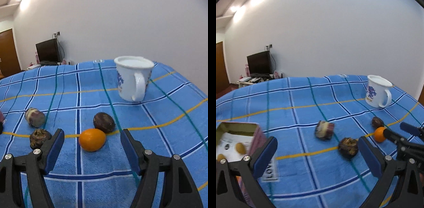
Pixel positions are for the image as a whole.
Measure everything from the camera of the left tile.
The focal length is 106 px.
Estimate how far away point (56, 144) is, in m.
0.088
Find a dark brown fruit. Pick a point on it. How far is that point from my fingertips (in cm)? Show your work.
Where the fingertips would meet: at (92, 132), depth ≈ 12.9 cm
Dark brown fruit: at (104, 122), depth ≈ 17.3 cm
Forward = object depth - fingertip depth = 17.3 - 12.9 = 4.4 cm
Right of the fingertips ≈ 2.0 cm
Down from the fingertips ≈ -0.4 cm
Distance = √(forward² + right² + down²) = √(4.4² + 2.0² + (-0.4)²) = 4.8 cm
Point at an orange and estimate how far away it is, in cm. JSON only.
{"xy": [92, 139], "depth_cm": 14.4}
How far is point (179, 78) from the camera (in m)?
0.225
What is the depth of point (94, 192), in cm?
9.9
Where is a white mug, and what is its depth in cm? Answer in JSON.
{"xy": [133, 78], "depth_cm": 20.8}
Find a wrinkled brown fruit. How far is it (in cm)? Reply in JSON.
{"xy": [39, 138], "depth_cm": 15.1}
